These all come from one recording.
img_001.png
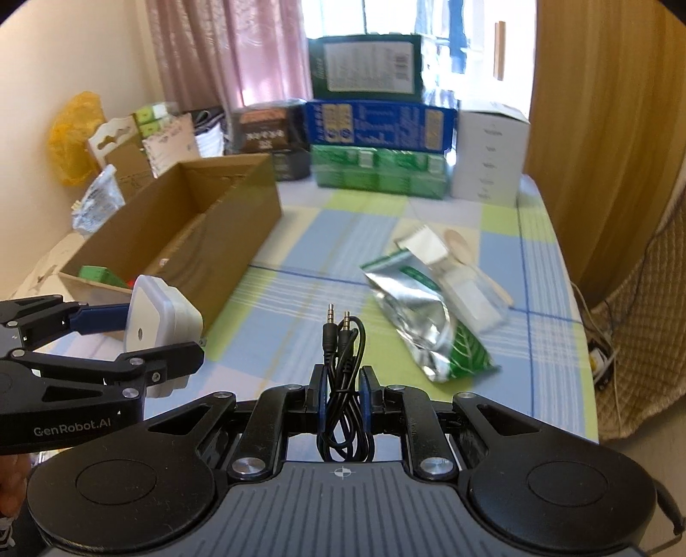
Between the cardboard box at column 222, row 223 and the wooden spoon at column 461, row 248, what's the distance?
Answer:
Approximately 13.7 inches.
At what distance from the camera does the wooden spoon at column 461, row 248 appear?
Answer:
About 18.4 inches from the camera.
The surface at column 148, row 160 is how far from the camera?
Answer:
The camera is 40.6 inches from the surface at column 148, row 160.
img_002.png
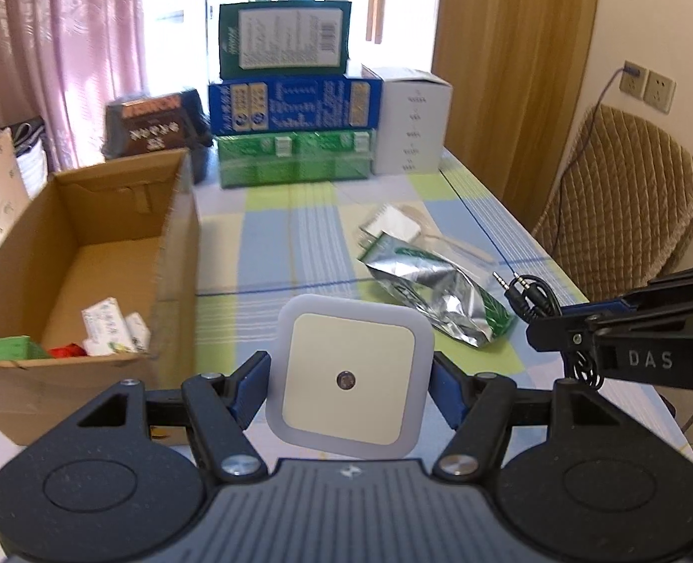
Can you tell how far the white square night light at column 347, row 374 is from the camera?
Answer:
Maybe 5.1 inches.
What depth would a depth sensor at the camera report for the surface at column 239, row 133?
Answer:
Somewhere near 21.5 inches.
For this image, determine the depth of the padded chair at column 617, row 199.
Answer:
It's about 28.4 inches away.
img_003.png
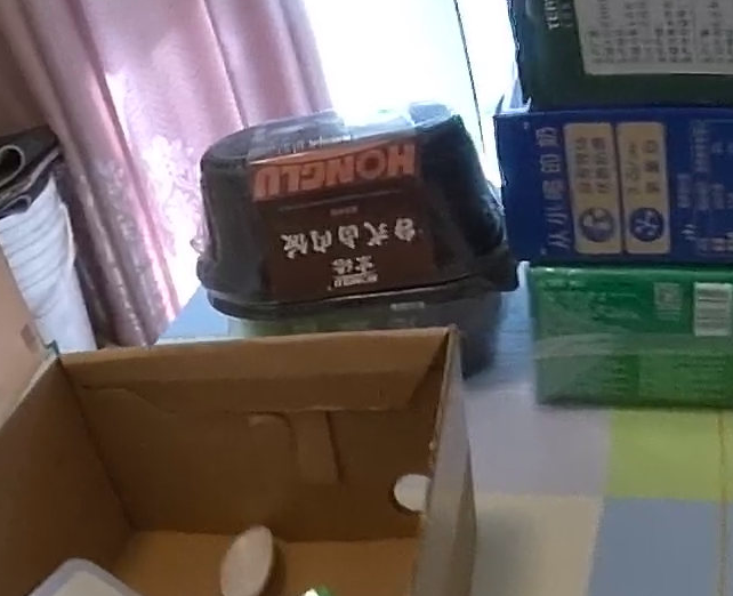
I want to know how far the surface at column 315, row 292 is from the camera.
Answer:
It's roughly 20.4 inches from the lens.
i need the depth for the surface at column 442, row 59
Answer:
Around 64.7 inches.
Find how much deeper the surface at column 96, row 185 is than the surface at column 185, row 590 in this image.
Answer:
About 46.4 inches.
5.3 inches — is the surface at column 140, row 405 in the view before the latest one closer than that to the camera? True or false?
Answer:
True.
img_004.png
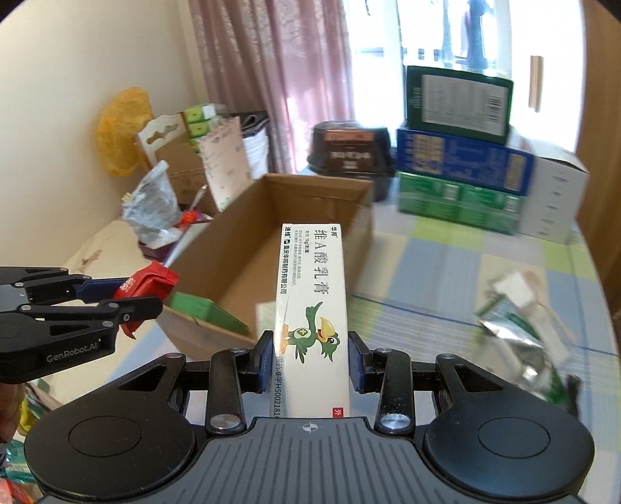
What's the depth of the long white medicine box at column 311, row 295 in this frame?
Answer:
It's 5.5 inches away.
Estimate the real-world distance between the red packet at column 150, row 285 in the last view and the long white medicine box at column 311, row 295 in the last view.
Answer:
About 4.9 inches.
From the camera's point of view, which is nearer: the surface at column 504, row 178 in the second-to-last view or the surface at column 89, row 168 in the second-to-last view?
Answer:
The surface at column 504, row 178 in the second-to-last view, I think.
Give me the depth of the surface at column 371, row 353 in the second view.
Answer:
It's roughly 5.1 inches from the lens.
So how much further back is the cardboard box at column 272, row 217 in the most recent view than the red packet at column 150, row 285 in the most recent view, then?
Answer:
Something like 15.6 inches.
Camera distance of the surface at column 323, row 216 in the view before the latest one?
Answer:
Around 19.9 inches.
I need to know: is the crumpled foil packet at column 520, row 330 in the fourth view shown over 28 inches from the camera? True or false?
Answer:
False.
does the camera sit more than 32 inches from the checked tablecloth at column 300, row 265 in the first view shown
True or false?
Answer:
False.
